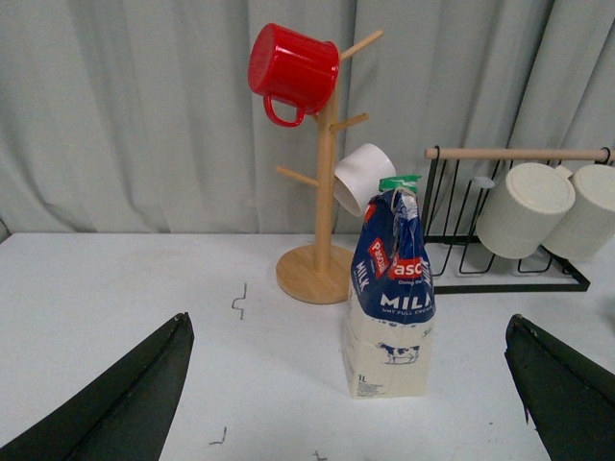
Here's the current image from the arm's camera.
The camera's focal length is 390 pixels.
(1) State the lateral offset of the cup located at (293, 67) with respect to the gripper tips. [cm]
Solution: 2.2 centimetres to the left
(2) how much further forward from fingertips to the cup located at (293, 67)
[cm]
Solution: Approx. 31.4 centimetres
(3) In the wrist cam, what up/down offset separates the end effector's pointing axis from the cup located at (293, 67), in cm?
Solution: 2.7 centimetres up
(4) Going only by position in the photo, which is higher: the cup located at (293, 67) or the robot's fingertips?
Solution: The cup located at (293, 67)
